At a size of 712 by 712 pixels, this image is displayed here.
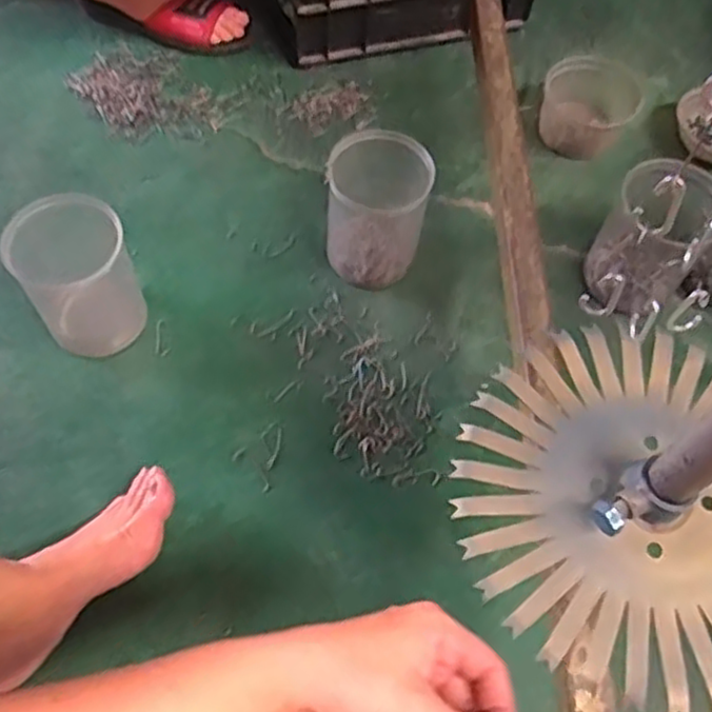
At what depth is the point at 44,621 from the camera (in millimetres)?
587

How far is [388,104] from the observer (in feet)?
3.08

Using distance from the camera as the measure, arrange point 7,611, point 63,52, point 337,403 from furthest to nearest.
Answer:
1. point 63,52
2. point 337,403
3. point 7,611

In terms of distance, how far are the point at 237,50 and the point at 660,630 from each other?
860mm

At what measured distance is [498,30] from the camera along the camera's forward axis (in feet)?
2.57

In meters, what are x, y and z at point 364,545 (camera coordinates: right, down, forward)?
(0.008, 0.173, 0.685)

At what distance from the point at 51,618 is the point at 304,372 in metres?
0.32

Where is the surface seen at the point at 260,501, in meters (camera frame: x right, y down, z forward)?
(-0.089, 0.137, 0.701)

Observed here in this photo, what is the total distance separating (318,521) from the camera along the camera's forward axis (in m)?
0.70

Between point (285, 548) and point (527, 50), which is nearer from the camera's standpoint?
point (285, 548)

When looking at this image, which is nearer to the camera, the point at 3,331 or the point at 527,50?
the point at 3,331

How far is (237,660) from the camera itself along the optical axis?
33.6cm

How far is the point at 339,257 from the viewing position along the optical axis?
81.3 centimetres

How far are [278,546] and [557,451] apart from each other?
1.114 feet

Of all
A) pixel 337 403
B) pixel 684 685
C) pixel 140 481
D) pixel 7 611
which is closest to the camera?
pixel 684 685

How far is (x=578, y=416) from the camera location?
1.414 ft

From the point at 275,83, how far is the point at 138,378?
17.47 inches

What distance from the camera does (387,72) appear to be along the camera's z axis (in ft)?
3.18

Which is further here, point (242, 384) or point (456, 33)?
point (456, 33)

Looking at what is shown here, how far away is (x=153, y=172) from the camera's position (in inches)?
34.44

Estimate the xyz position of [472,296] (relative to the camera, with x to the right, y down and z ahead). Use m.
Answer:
(0.127, -0.065, 0.815)

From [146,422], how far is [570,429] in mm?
445

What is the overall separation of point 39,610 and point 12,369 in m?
0.27
